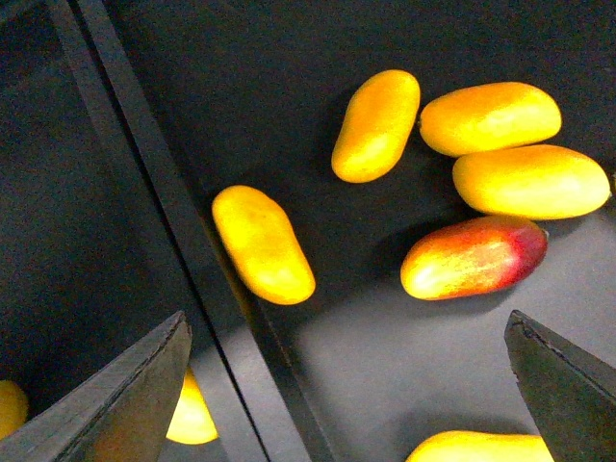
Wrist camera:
- required lateral move for the black divider: left
- required lateral move for the red-and-orange mango near (474, 256): right
- required lateral move for the yellow mango near (262, 243): left
- gripper advance to level with the yellow mango near (262, 243): 204 mm
